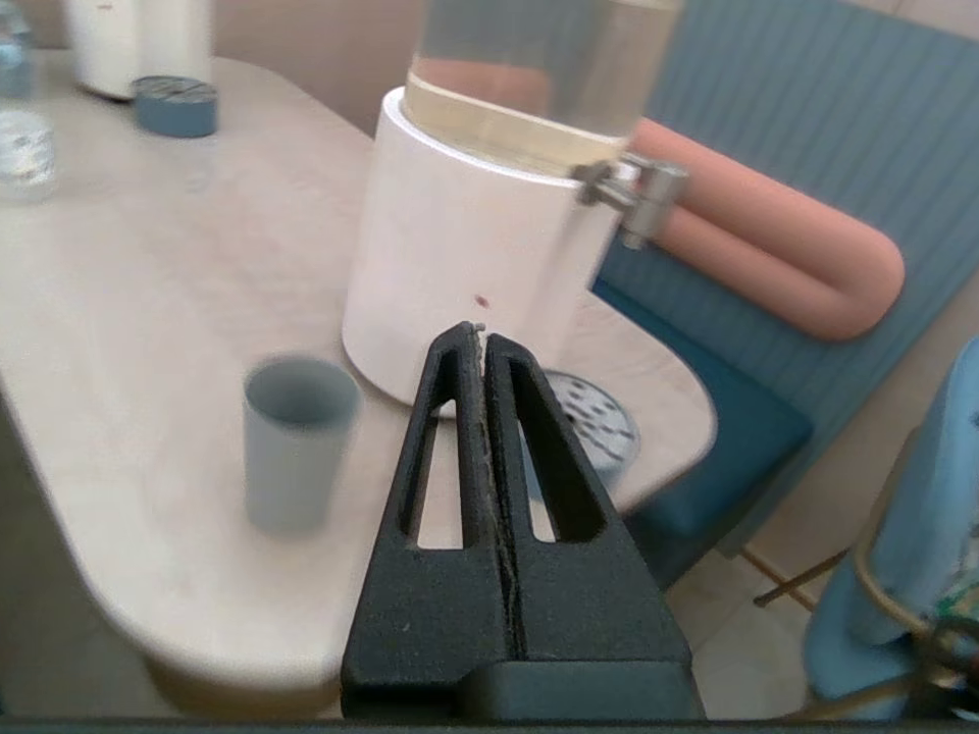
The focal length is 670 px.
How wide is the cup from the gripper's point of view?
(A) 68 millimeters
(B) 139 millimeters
A
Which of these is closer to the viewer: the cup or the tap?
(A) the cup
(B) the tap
A
